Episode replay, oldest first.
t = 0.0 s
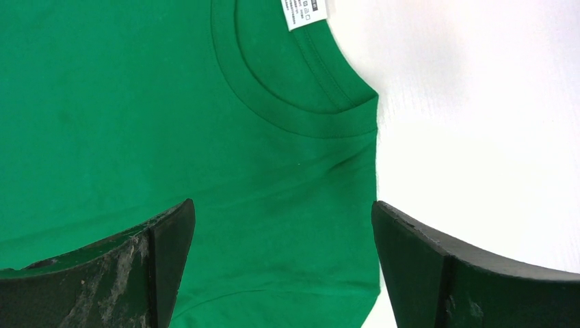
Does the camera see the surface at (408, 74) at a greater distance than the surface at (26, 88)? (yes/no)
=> No.
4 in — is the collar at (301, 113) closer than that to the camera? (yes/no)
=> No.
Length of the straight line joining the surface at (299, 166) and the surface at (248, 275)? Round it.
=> 4 in.
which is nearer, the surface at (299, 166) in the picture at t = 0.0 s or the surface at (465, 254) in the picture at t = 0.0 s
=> The surface at (465, 254) in the picture at t = 0.0 s.
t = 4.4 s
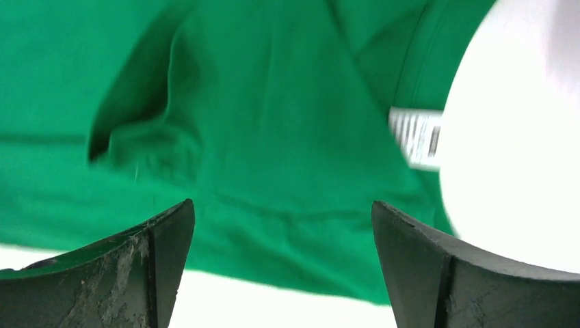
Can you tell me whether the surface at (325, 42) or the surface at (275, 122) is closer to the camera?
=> The surface at (325, 42).
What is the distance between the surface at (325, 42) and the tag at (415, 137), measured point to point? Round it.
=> 3 in.
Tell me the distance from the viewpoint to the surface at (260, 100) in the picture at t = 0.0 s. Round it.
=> 9 in.
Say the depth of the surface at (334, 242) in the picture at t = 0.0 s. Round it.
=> 9 in.
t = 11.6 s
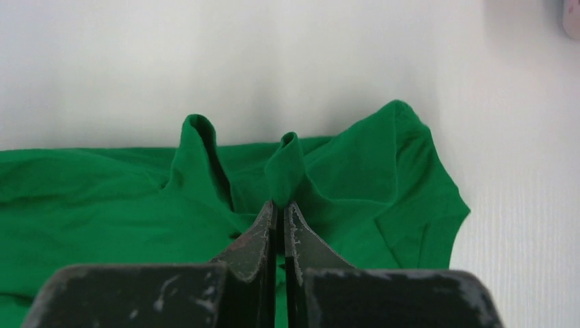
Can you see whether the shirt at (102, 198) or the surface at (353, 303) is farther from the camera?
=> The shirt at (102, 198).
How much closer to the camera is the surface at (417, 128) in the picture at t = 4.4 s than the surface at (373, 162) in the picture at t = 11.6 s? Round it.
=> 3 in.
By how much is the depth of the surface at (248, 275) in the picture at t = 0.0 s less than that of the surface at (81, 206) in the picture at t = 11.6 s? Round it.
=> 2 in.
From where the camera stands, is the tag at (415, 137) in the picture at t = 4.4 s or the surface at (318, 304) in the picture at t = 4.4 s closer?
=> The tag at (415, 137) in the picture at t = 4.4 s.
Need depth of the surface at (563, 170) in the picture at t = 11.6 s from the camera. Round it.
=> 10 in.
